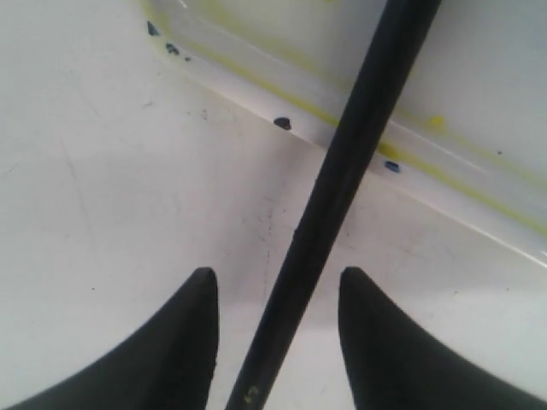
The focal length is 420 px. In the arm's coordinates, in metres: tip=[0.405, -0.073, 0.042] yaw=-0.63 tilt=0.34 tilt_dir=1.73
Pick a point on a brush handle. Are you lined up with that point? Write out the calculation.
Brush handle: pixel (342, 170)
Spot straight below the gripper: (278, 297)
Error right in the image ≈ 0.018 m
Error up in the image ≈ 0.037 m
Image right, in the arm's axes = (cos(yaw), sin(yaw)) = (cos(-0.63), sin(-0.63)) = (0.808, -0.589)
Image up, in the arm's axes = (-sin(yaw), cos(yaw)) = (0.589, 0.808)
Move = error right * image right + error up * image up = 0.018 * (0.808, -0.589) + 0.037 * (0.589, 0.808) = (0.036, 0.019) m
Goal = tip + move = (0.405, -0.073) + (0.036, 0.019) = (0.441, -0.054) m
Distance to move = sqrt(0.036^2 + 0.019^2) = 0.041 m
Lined up (within 0.02 m)? 0.041 >= 0.02, so no
